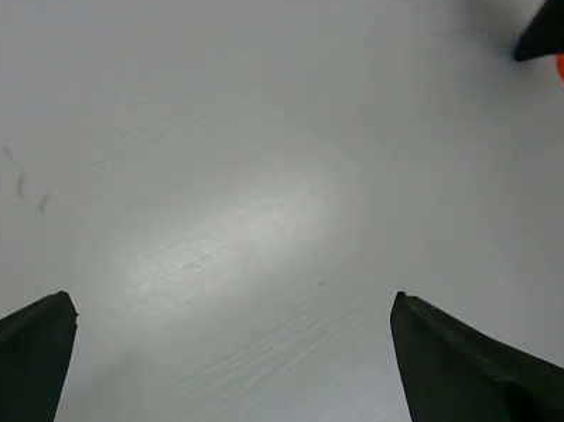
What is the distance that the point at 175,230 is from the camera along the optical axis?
1.196 feet

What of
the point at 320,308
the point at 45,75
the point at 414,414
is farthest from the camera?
the point at 320,308

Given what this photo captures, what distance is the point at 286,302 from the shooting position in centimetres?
38.5

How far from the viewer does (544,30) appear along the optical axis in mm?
494

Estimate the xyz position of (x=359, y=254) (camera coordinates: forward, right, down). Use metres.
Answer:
(0.418, 0.058, 0.033)

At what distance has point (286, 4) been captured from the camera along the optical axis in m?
0.440

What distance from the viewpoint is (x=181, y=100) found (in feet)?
1.270

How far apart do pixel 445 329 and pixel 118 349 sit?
10.42 inches

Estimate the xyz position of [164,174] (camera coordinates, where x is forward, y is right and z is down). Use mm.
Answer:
(370, -79, -24)

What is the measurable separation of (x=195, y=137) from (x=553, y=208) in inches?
13.10

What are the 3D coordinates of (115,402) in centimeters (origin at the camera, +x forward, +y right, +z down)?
(32.6, -10.1, 11.7)

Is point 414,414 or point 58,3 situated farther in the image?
point 58,3

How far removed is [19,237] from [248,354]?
163 mm

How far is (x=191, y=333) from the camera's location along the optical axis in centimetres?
35.4

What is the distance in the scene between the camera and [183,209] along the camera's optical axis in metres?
0.370

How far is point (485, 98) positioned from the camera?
1.659 feet

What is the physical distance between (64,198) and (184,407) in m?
0.152

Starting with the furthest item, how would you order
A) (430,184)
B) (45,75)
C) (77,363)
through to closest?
1. (430,184)
2. (45,75)
3. (77,363)

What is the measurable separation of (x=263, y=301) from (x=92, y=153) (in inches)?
5.91

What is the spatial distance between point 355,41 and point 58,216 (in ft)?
0.892

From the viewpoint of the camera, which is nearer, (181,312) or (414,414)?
(414,414)

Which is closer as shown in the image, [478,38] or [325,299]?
[325,299]

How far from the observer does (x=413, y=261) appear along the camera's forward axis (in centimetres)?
43.6
